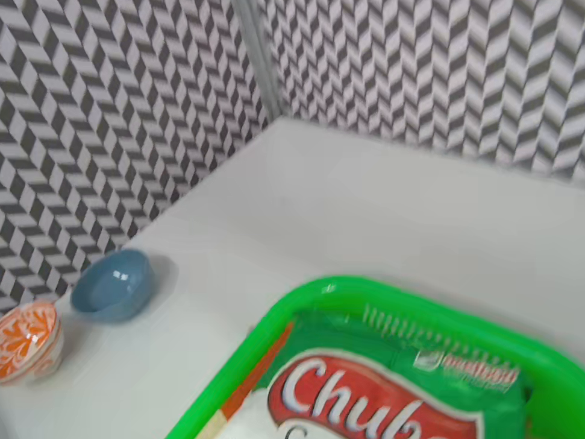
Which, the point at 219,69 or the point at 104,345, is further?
the point at 219,69

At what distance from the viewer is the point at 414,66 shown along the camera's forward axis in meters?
0.616

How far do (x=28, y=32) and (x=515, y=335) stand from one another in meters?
0.649

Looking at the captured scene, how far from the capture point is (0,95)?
21.39 inches

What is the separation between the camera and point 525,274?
44.5 centimetres

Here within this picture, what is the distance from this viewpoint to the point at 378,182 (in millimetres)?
620

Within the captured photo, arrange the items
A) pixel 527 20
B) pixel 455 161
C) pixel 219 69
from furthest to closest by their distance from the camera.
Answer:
pixel 219 69
pixel 455 161
pixel 527 20

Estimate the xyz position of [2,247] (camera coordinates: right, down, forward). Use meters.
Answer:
(-0.440, 0.041, 0.587)

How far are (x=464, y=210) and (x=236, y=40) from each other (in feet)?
1.695

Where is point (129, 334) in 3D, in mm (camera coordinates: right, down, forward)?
(-220, 146, 519)

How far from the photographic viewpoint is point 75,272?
26.53 inches

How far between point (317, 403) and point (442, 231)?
316mm

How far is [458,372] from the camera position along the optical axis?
0.273 meters

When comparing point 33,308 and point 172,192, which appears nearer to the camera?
point 33,308

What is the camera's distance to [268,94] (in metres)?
0.865

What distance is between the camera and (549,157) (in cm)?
54.8

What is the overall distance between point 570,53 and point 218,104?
0.551 meters

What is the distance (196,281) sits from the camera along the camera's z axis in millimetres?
557

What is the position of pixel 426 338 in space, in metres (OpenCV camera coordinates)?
(0.106, 0.089, 0.318)

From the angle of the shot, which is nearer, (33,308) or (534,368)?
(534,368)

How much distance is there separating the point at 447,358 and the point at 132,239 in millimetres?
562

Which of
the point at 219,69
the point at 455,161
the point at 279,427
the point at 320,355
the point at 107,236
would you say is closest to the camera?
the point at 279,427

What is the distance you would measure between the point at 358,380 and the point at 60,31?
0.589 m
